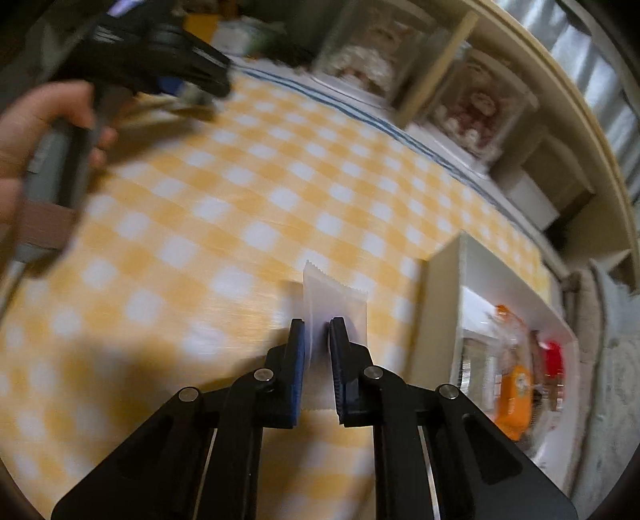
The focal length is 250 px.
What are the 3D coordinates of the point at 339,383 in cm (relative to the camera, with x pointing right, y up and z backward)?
(0.8, -3.8, -7.1)

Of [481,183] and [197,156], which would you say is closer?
[197,156]

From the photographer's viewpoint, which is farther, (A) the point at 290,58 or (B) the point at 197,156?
(A) the point at 290,58

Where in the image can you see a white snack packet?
[340,300]

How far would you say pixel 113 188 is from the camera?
5.07 inches

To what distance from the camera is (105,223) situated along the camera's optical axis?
0.384ft

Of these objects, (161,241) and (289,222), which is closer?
(161,241)

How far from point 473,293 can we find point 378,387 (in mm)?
192

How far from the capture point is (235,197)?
16.1 cm

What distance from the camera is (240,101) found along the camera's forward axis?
216 millimetres

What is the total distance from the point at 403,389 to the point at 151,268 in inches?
5.38

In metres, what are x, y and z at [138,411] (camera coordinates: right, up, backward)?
(-0.089, -0.075, -0.083)

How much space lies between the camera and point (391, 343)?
0.499ft

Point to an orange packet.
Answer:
(513, 395)

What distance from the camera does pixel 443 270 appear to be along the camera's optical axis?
16.4 centimetres

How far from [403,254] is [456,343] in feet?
0.312

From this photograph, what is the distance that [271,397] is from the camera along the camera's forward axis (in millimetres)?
64

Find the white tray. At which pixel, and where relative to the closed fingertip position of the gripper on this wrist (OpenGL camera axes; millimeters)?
[435,312], offset (80, 3, -19)

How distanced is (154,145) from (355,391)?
0.219 meters

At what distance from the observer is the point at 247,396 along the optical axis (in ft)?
0.198
